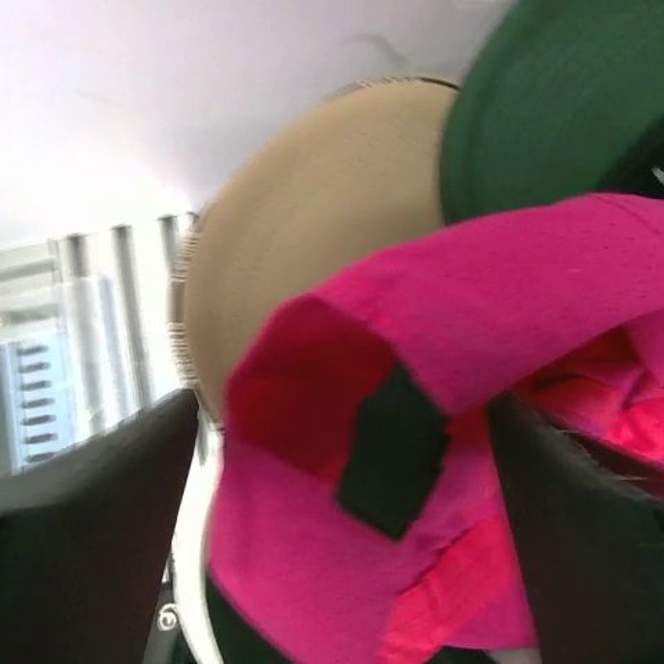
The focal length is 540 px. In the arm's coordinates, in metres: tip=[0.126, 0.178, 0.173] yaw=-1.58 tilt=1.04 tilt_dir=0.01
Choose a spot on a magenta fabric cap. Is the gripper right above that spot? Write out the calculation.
Magenta fabric cap: at (523, 291)
Going straight down, the gripper lands at: (341, 400)
Gap right in the picture ≈ 0.042 m
Gap up in the picture ≈ 0.022 m
Picture right, in the arm's axes = (cos(yaw), sin(yaw)) = (cos(-1.58), sin(-1.58)) = (-0.009, -1.000)
Picture up, in the arm's axes = (-sin(yaw), cos(yaw)) = (1.000, -0.009)
Move = gap right × picture right + gap up × picture up = 0.042 × (-0.009, -1.000) + 0.022 × (1.000, -0.009) = (0.022, -0.042) m
Target = tip + move = (0.126, 0.178) + (0.022, -0.042) = (0.148, 0.136) m
Length of the move = √(0.022² + (-0.042)²) = 0.047 m
Lined up (within 0.02 m)? 0.047 ≥ 0.02, so no
